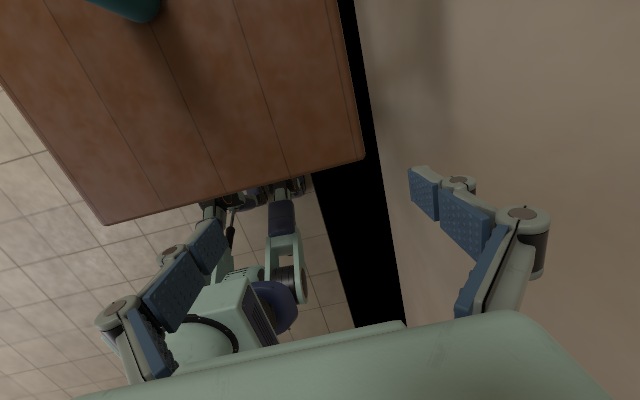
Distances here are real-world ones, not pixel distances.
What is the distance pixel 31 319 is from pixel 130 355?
273.9 cm

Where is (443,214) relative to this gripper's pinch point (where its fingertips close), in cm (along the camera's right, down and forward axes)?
(6.9, 0.1, -4.8)

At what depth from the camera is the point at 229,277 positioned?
646 mm

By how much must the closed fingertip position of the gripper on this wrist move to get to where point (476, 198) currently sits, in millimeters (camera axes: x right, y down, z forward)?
(77, -7, -62)

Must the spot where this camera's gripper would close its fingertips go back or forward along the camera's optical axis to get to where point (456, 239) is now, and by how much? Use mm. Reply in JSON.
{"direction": "back", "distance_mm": 53}

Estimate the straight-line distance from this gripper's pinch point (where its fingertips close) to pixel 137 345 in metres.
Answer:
0.12

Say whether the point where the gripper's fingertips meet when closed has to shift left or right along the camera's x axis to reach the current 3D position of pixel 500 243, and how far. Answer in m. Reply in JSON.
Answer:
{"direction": "right", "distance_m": 0.065}

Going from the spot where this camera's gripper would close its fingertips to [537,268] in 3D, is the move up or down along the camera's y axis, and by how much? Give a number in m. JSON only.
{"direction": "down", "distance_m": 0.019}

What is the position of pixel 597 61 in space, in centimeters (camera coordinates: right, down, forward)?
(27.0, -13.5, 23.0)

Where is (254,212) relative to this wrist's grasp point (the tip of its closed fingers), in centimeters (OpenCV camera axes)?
(-39.1, 6.9, 126.0)

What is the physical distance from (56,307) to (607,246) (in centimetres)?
271.4

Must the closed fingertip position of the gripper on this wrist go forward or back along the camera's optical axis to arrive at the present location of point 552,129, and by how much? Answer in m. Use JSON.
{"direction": "forward", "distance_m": 0.121}

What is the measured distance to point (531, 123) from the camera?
0.32 metres

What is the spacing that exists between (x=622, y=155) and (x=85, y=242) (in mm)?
2183

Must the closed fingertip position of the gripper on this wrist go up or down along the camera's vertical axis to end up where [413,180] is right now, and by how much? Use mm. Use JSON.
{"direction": "up", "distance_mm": 19}

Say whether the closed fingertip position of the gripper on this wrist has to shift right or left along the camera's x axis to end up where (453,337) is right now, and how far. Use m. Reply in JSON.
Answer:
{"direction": "right", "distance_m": 0.027}

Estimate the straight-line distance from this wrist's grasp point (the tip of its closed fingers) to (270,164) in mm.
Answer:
329

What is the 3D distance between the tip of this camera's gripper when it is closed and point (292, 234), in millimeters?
570

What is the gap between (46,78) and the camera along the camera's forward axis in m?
0.41

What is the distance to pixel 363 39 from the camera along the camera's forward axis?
40.78 inches
